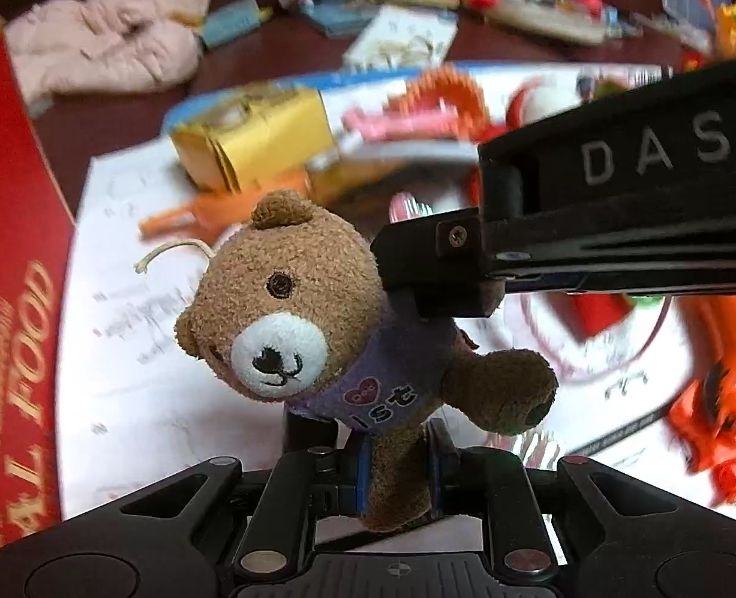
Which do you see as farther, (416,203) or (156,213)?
(156,213)

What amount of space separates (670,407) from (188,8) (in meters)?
1.007

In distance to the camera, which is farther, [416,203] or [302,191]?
[302,191]

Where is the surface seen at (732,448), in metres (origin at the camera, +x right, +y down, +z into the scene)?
(0.240, 0.096, 0.211)

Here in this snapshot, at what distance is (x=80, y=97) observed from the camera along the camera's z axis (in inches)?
22.65

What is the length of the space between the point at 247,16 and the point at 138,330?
72.4cm

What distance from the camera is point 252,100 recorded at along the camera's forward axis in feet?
1.085

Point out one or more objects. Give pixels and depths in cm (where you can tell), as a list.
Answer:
- small brown teddy bear (282, 325)
- pink cloth (108, 37): 64.3 cm
- orange toy (732, 409): 20.5 cm
- yellow box (252, 139): 30.8 cm

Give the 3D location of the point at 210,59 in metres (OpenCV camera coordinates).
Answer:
(-0.283, -0.426, 0.679)

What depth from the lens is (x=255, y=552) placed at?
0.203 ft

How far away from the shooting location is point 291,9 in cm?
74.7

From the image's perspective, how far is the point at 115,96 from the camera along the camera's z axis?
1.891ft

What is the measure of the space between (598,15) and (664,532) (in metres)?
1.004

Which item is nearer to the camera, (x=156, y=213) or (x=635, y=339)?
(x=635, y=339)

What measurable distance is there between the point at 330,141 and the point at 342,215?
0.305 ft

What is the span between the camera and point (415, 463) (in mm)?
136

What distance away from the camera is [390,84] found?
1.548ft

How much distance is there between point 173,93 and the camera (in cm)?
59.2
